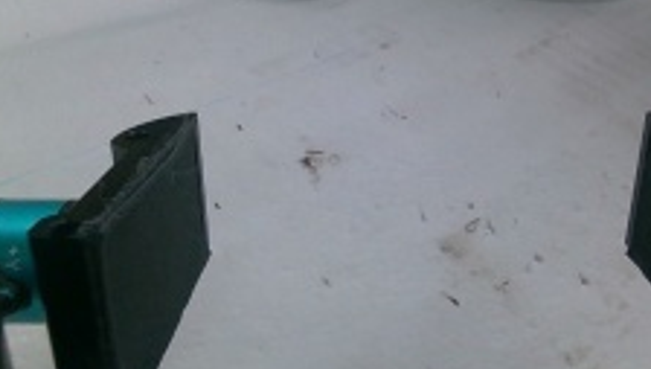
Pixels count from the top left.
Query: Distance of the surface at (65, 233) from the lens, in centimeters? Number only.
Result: 7.1
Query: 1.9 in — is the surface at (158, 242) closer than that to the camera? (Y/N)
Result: N
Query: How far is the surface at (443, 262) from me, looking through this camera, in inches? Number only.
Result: 7.0
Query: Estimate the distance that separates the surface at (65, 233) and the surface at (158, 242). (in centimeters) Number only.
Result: 1.7
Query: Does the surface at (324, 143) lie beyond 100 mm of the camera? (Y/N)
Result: Y
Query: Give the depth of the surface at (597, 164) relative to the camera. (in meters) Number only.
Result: 0.217
